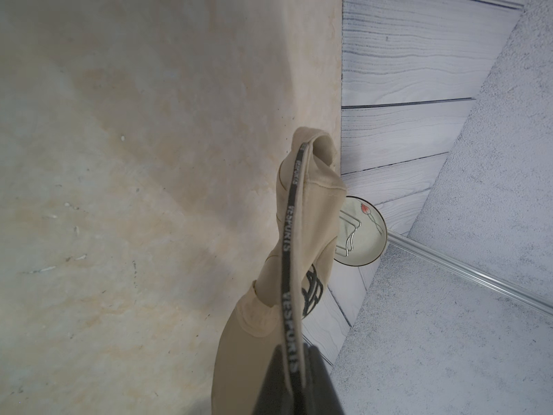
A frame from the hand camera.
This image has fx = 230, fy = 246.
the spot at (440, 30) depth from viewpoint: 35.8 cm
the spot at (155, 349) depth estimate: 32.5 cm
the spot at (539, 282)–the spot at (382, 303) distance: 41.8 cm
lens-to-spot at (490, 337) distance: 62.5 cm
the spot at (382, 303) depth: 73.7 cm
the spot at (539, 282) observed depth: 59.1 cm
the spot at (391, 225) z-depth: 77.3 cm
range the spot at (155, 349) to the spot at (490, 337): 86.7 cm
